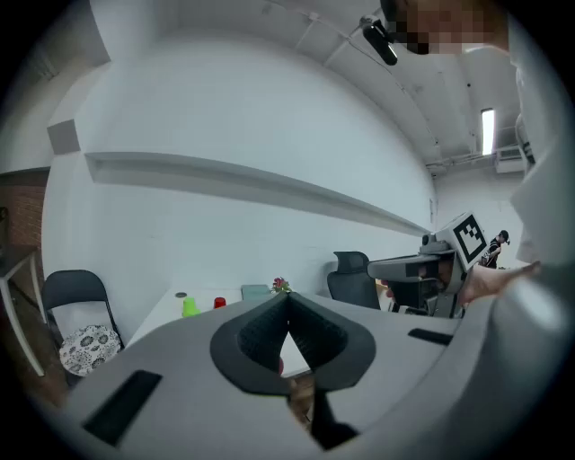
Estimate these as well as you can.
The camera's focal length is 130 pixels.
**in the picture how much farther away the spot at column 345, row 286 is than the green cup at pixel column 190, row 307
No need to be exact.**
39 centimetres

**From the camera, how far is the spot at column 400, row 255? No need to be exact.**
173 centimetres

**In this picture, how far from the camera is the spot at column 163, row 257? No need to be exact.**
61 centimetres

**How much greater is the camera distance to the spot at column 410, row 220 than to the spot at column 252, row 162? No need to be exact.**
90 centimetres

